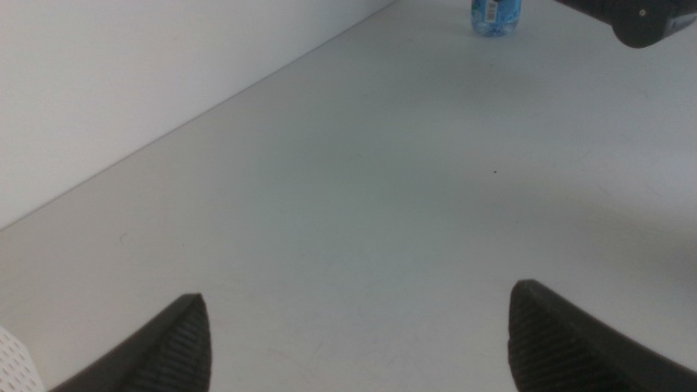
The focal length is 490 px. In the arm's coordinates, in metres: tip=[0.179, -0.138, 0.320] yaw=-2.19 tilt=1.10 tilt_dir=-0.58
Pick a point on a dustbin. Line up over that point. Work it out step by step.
Dustbin: at (11, 368)
Going straight down, the gripper lands: below the picture
Error right in the picture ≈ -0.326 m
Error up in the picture ≈ 0.123 m
Picture right, in the arm's axes = (cos(yaw), sin(yaw)) = (cos(-2.19), sin(-2.19)) = (-0.580, -0.814)
Picture up, in the arm's axes = (-sin(yaw), cos(yaw)) = (0.814, -0.580)
Move = error right × picture right + error up × picture up = -0.326 × (-0.580, -0.814) + 0.123 × (0.814, -0.580) = (0.289, 0.194) m
New position = tip + move = (0.179, -0.138) + (0.289, 0.194) = (0.468, 0.056) m
Length of the move = √(0.289² + 0.194²) = 0.348 m
Lined up to begin with (within 0.02 m)? 0.348 ≥ 0.02, so no
